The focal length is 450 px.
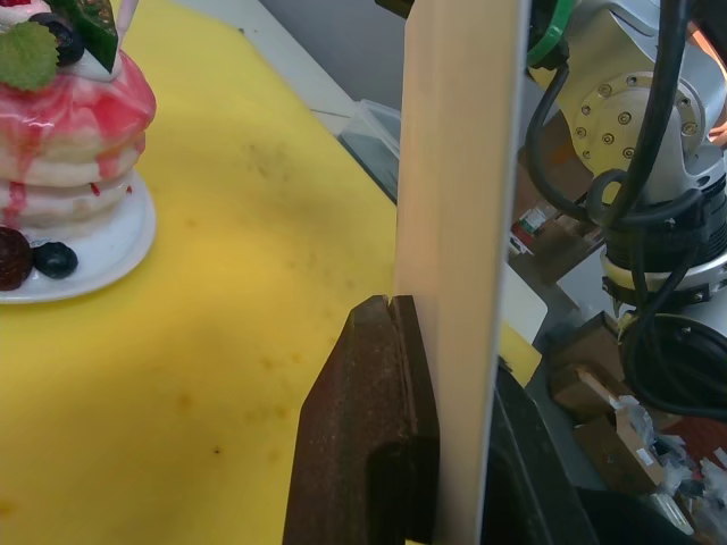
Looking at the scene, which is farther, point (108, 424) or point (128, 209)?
point (128, 209)

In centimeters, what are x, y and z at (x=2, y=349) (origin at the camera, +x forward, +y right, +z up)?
(14.4, -11.8, -2.5)

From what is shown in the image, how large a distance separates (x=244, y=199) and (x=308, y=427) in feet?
0.82

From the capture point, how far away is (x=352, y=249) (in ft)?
1.11

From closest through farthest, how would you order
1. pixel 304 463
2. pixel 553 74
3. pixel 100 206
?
pixel 304 463 → pixel 100 206 → pixel 553 74

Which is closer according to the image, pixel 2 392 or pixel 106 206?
pixel 2 392

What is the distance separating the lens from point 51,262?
15.7 centimetres

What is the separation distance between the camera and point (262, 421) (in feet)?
0.61

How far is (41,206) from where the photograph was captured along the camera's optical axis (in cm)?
15.3

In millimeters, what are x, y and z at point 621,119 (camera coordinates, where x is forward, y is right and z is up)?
(209, 122, 73)

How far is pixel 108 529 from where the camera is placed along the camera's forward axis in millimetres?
127

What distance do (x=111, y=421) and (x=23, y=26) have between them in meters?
0.12

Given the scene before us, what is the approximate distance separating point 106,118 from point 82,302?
71 millimetres

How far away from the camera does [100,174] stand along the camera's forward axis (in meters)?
0.16

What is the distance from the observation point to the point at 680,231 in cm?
22.4

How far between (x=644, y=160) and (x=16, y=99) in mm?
182

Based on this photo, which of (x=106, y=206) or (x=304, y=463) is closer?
(x=304, y=463)

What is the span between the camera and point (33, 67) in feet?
0.42

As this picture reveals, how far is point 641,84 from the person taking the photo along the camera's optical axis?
19.6 cm

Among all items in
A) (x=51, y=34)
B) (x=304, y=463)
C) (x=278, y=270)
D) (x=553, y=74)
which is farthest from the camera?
(x=278, y=270)

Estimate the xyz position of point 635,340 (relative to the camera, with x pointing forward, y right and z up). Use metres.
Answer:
(0.262, 0.161, -0.039)

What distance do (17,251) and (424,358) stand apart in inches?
5.91

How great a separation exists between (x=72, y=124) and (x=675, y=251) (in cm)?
27.4
